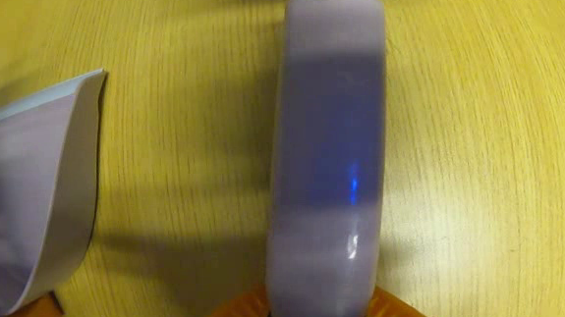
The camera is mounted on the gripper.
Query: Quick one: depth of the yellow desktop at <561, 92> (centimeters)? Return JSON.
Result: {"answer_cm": 12.8}
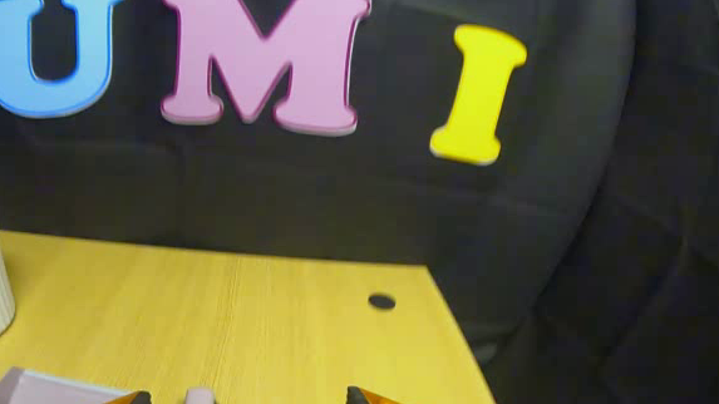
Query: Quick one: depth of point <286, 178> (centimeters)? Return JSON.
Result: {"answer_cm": 65.4}
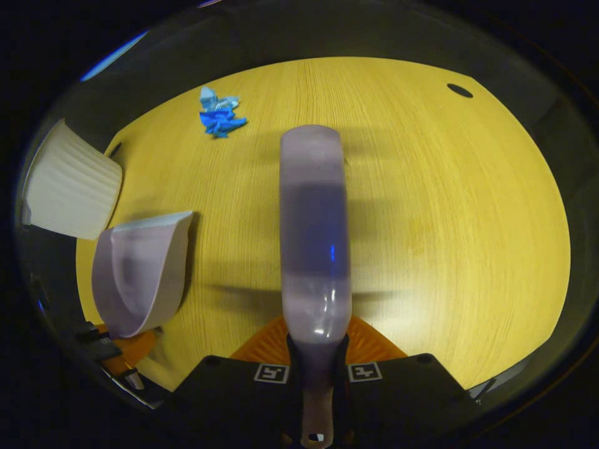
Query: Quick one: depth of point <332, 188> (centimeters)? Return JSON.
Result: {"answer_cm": 10.6}
